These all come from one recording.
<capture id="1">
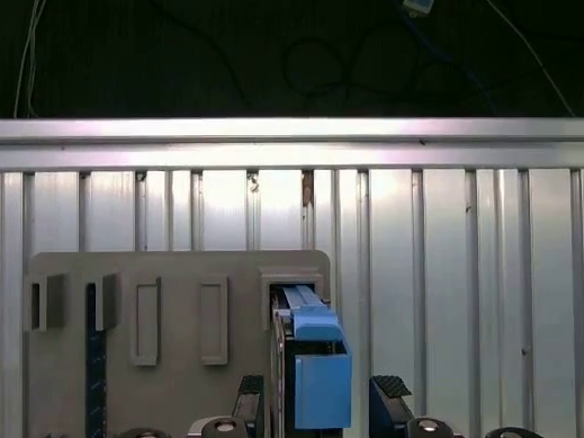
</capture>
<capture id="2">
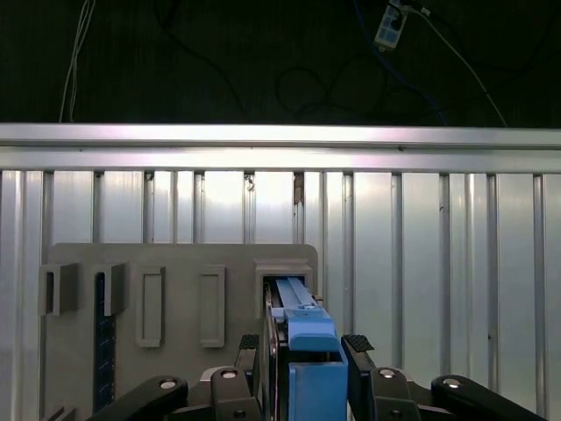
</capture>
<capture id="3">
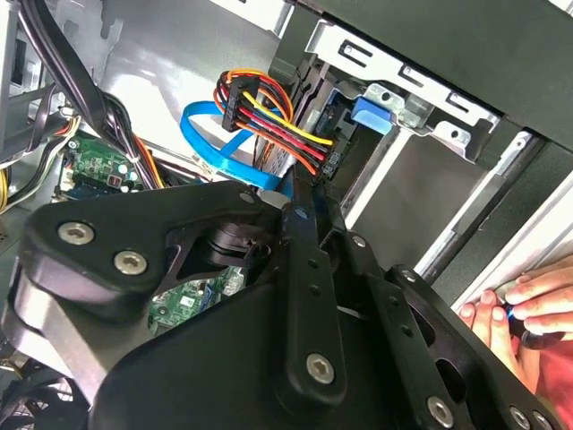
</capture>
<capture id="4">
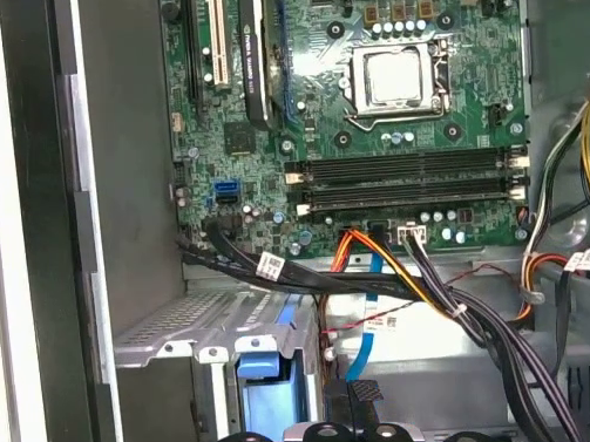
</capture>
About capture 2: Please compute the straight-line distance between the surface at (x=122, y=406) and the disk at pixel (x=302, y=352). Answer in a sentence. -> It's about 5.9 cm.
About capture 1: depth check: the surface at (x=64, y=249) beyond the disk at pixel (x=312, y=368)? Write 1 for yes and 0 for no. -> 1
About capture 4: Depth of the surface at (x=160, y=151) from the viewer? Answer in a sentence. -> The camera is 31.2 cm from the surface at (x=160, y=151).
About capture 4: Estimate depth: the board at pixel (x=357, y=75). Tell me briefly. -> Approximately 31.6 cm.
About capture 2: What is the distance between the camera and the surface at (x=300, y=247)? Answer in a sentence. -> It's about 27.2 cm away.
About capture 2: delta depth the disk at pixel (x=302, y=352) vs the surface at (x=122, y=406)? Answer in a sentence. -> I'd say 3.1 cm.
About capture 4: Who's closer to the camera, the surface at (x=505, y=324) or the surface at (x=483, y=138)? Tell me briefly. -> Going with the surface at (x=505, y=324).
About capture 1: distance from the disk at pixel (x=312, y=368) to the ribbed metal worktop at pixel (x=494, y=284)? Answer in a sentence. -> My estimate is 21.8 cm.
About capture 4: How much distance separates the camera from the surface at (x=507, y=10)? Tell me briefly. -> About 30.8 cm from the camera.
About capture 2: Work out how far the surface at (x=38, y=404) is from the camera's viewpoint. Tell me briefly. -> Looks like 26.5 cm.
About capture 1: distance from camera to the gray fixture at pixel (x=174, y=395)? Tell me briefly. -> 30.4 cm, roughly.
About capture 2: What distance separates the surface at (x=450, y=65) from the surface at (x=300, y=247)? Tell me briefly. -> roughly 114.8 cm
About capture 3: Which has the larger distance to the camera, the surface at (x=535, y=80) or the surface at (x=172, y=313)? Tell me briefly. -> the surface at (x=172, y=313)
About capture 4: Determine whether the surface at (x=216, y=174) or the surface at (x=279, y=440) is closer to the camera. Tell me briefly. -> Should be the surface at (x=279, y=440).
